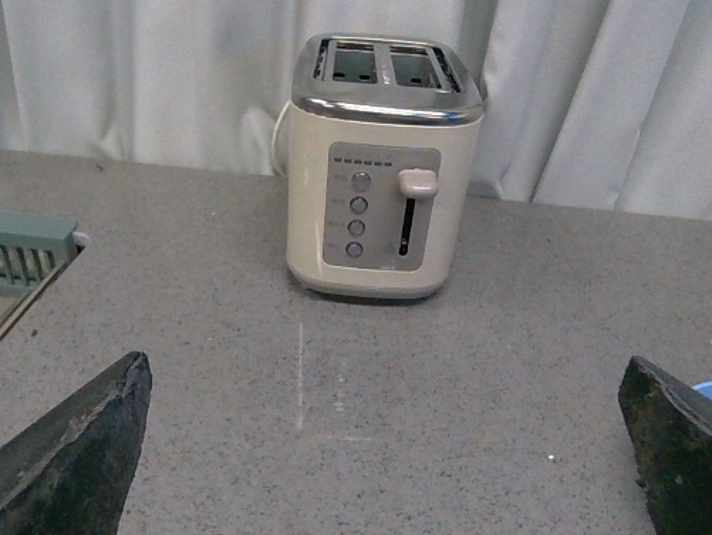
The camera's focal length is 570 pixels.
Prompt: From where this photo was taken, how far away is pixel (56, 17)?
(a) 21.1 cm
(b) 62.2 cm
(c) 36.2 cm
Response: b

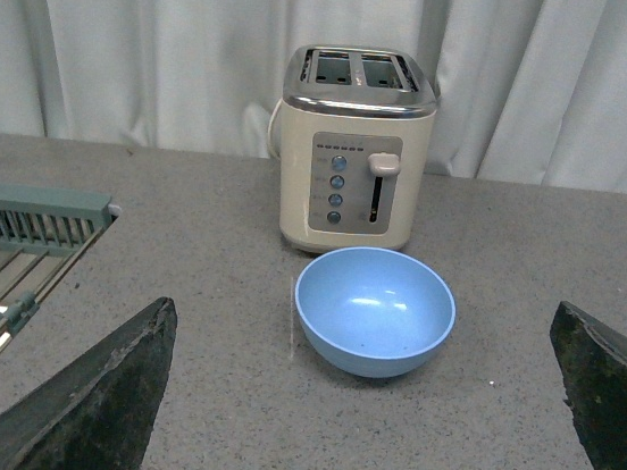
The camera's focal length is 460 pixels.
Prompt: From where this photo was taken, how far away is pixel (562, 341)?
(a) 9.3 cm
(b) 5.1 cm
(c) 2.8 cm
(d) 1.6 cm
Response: a

